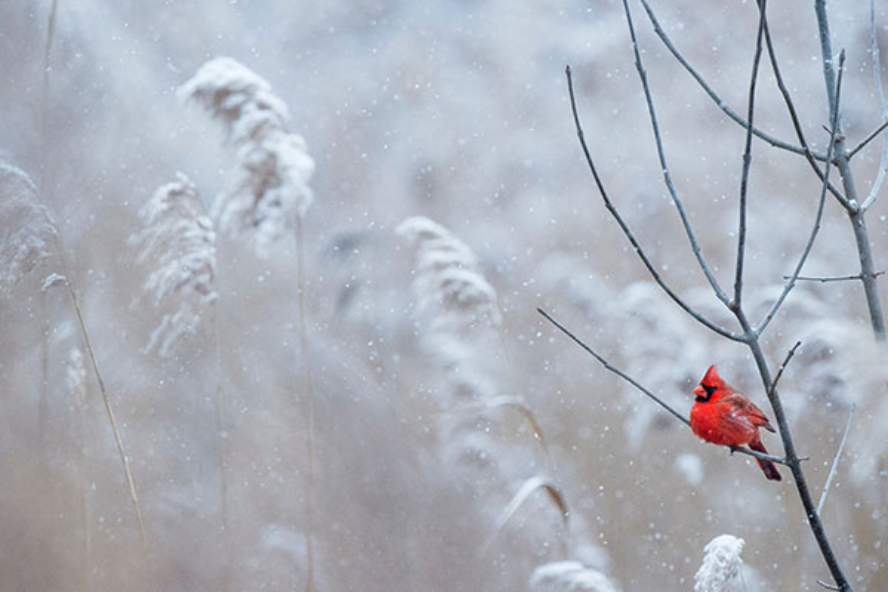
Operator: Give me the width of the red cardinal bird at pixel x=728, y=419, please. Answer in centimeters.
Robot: Approx. 9.5 cm.
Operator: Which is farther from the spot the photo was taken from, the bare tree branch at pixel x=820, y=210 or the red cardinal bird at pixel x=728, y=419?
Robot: The red cardinal bird.
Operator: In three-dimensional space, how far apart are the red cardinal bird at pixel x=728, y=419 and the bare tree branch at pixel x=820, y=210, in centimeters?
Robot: Approx. 43.6 cm.
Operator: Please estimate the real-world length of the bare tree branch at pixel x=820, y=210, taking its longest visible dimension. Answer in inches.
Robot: Approx. 16.1 in.
